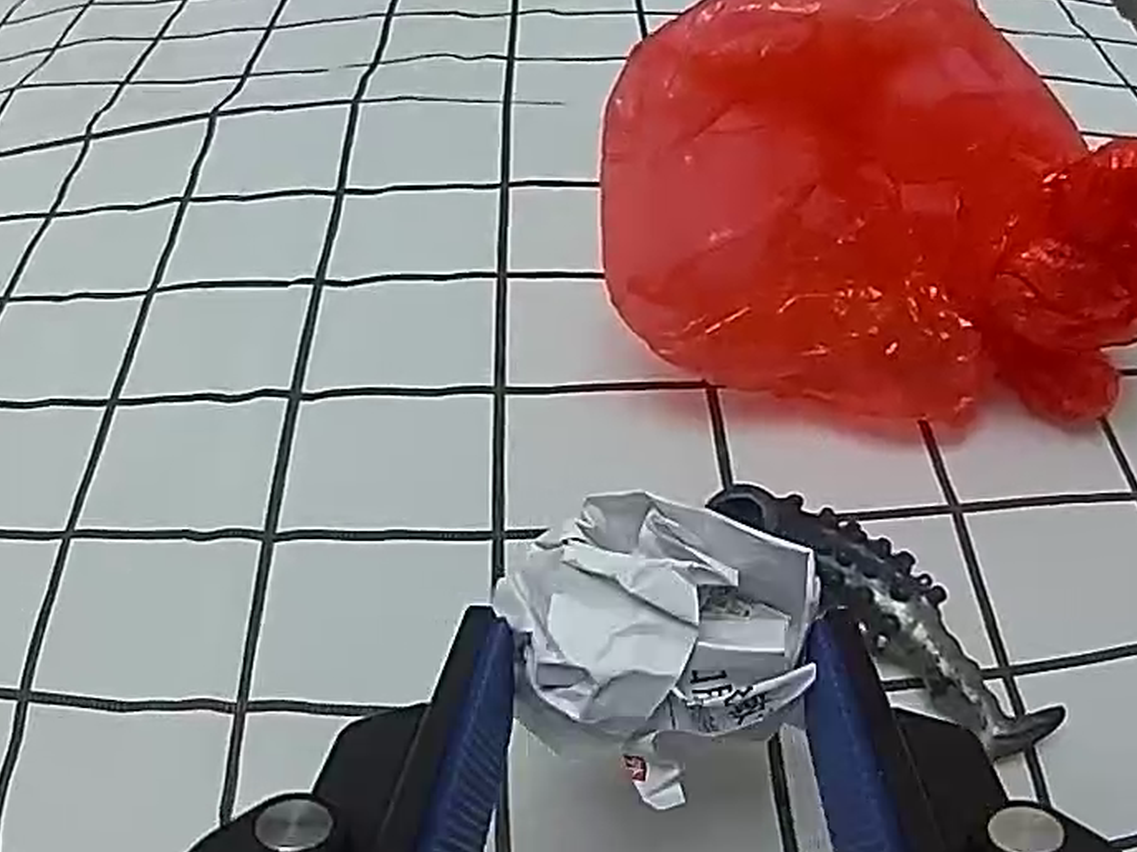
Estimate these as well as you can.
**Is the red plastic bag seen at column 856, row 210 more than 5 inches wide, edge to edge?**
no

